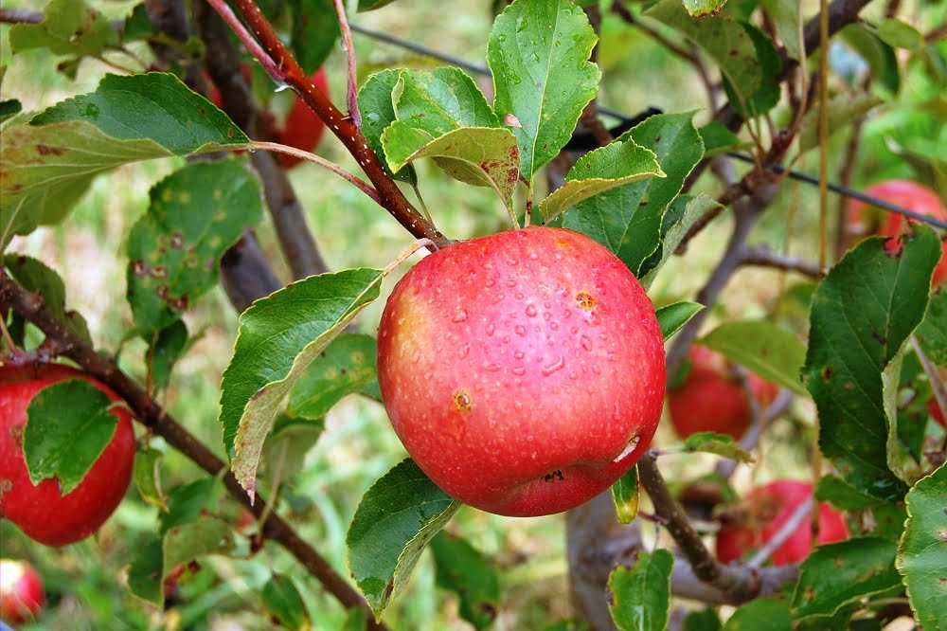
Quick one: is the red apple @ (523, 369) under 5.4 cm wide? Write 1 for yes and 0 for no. 0
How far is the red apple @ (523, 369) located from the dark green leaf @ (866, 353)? 15.5 cm.
